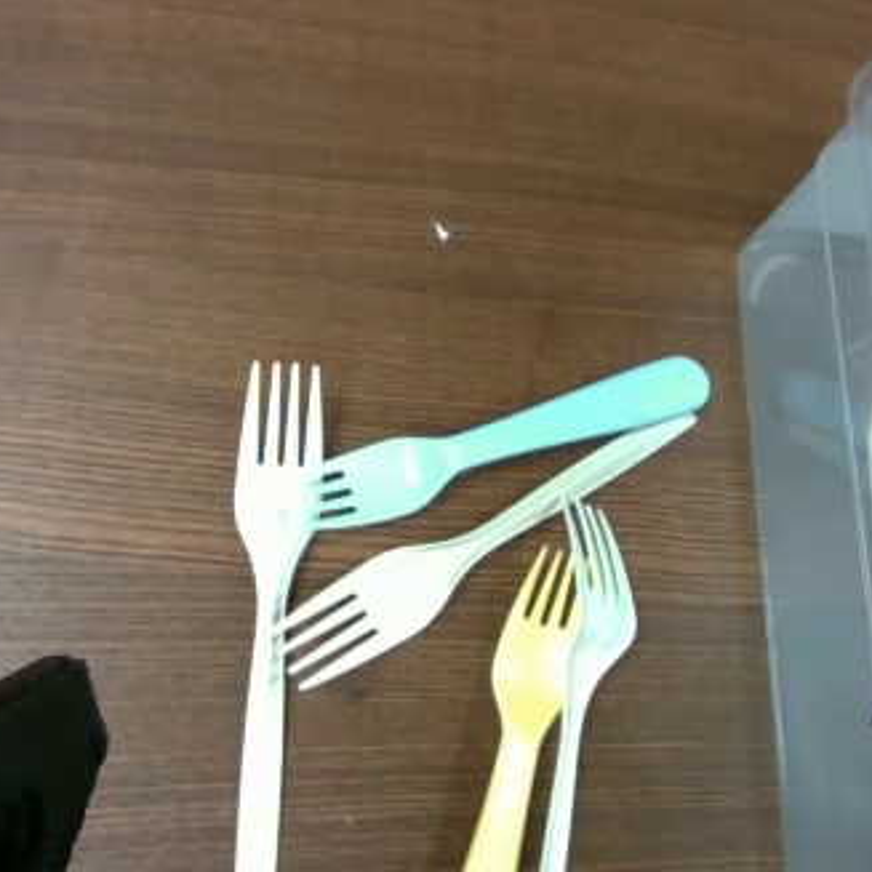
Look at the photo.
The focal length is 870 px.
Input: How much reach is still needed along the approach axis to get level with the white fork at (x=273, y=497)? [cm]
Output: 16.0 cm.
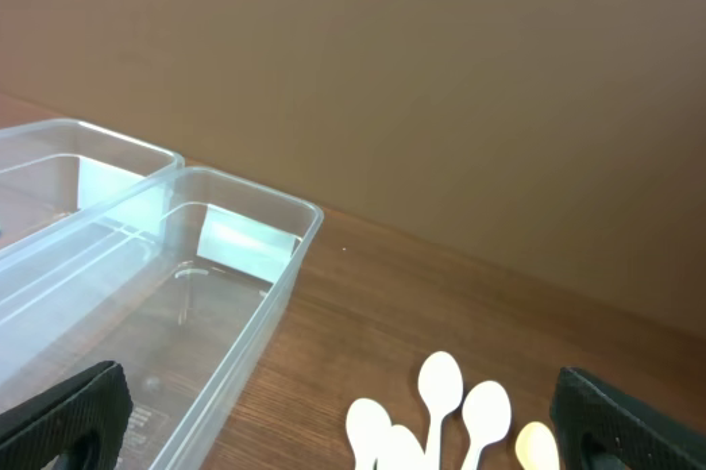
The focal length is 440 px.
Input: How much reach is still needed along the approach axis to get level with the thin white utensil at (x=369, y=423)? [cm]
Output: 15.8 cm.
